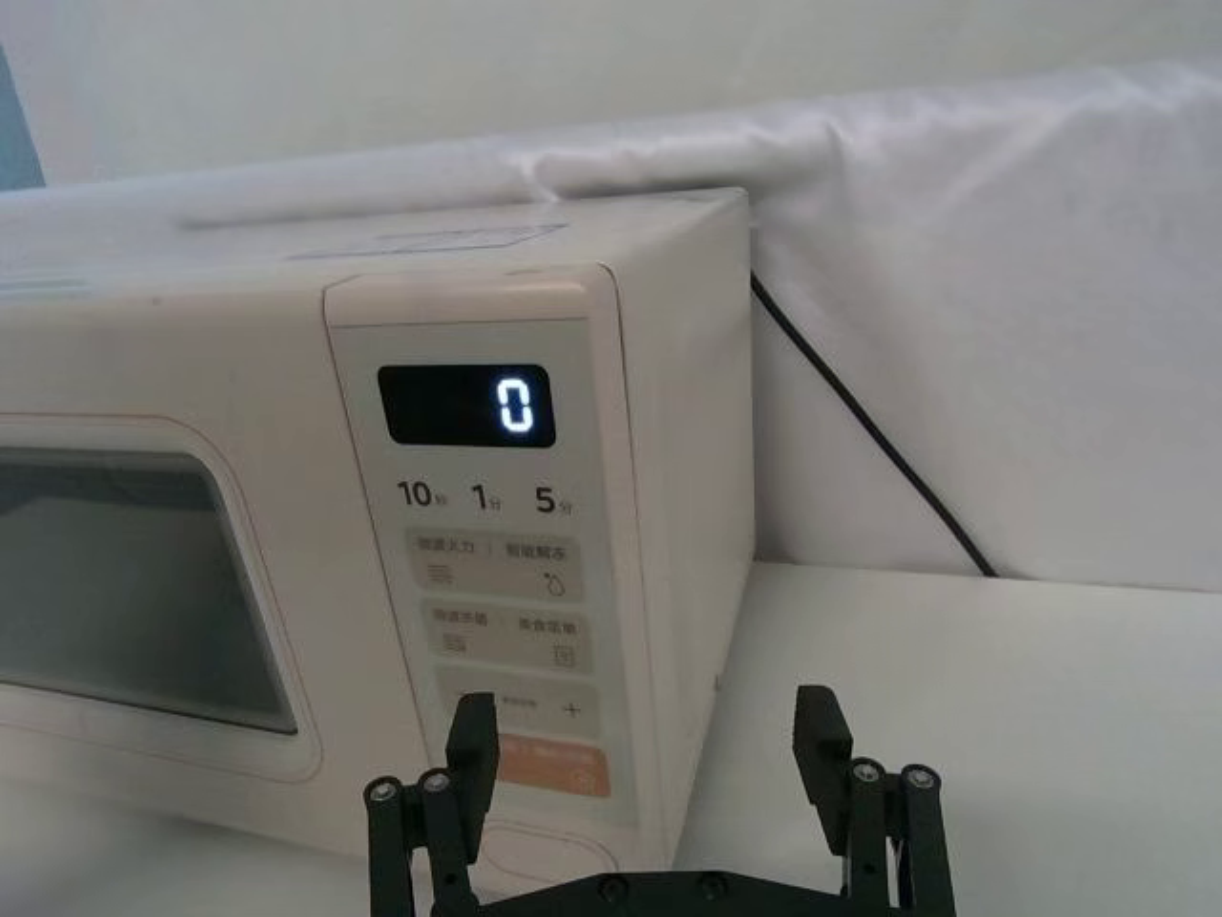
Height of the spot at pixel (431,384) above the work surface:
22.7 centimetres.
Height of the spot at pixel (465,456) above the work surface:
20.5 centimetres.
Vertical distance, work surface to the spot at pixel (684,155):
27.9 centimetres.
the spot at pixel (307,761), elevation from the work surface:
6.9 centimetres.
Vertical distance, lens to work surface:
28.0 centimetres.
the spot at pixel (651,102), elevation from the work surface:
31.8 centimetres.
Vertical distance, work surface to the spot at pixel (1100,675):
0.0 centimetres.
